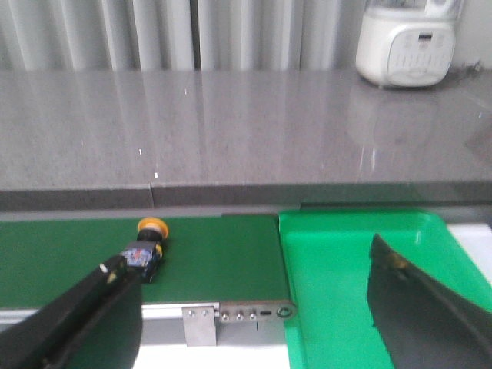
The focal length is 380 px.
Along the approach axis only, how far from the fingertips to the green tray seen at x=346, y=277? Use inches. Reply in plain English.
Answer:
Something like 13.8 inches.
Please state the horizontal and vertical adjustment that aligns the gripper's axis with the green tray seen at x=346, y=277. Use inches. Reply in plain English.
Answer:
You'd move 5.4 inches to the right and 9.8 inches down.
